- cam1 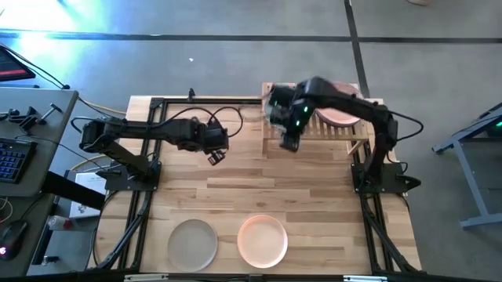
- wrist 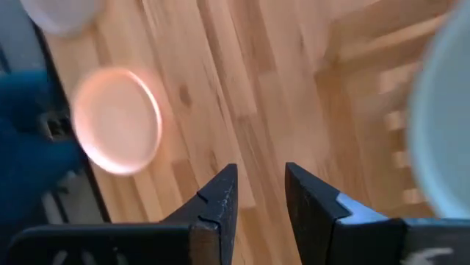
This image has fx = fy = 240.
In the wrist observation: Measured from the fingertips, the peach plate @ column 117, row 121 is 40 cm away.
